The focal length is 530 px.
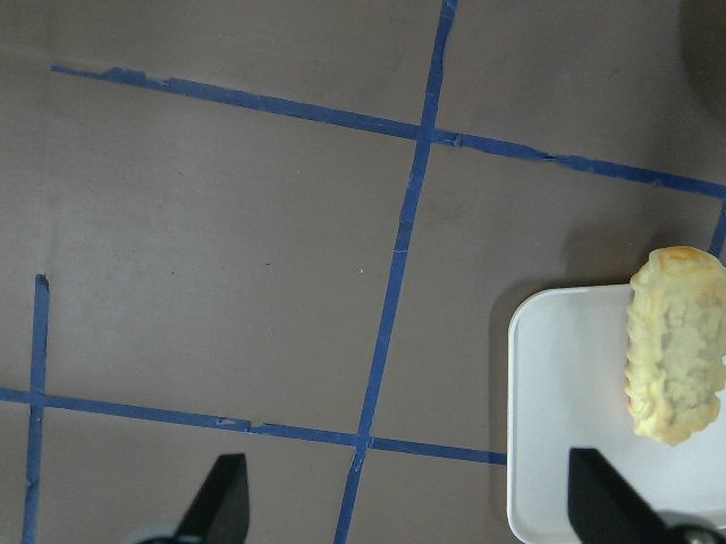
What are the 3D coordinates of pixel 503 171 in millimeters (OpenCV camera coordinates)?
(98, -71, 374)

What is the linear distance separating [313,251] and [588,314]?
0.211 metres

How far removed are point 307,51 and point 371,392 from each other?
248mm

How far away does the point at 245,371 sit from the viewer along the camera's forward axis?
393mm

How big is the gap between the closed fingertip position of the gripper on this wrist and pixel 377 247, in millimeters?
232

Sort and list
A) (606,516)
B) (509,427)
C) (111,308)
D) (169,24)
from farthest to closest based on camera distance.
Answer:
(509,427) → (111,308) → (169,24) → (606,516)

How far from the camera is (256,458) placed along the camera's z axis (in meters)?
0.409

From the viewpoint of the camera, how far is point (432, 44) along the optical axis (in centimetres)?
35.3

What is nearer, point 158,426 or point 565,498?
point 158,426

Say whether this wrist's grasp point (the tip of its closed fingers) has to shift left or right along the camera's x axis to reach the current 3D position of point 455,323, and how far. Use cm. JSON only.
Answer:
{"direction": "right", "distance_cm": 5.6}

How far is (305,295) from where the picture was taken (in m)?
0.384

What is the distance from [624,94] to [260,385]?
0.335 metres

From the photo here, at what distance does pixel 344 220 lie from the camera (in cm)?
37.4

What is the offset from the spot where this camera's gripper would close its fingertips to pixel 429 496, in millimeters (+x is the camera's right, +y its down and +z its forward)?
(40, 124, 267)

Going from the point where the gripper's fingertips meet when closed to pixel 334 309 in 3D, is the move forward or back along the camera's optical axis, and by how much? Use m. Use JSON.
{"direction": "forward", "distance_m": 0.228}

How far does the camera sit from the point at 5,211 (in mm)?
357

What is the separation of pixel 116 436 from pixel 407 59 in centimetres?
34.7

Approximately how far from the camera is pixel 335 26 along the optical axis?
346 millimetres

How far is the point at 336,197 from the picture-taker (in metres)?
0.370

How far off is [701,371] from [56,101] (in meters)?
0.475

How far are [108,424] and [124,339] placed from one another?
70mm

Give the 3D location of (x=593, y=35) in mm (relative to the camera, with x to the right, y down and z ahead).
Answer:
(156, -161, 358)

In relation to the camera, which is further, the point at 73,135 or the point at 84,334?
the point at 84,334

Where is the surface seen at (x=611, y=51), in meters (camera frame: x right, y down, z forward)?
(0.169, -0.152, 0.361)

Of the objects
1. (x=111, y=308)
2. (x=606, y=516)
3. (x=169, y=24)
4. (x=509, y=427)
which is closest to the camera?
(x=606, y=516)

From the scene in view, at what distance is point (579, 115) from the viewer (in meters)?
0.369

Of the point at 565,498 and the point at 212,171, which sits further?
the point at 565,498
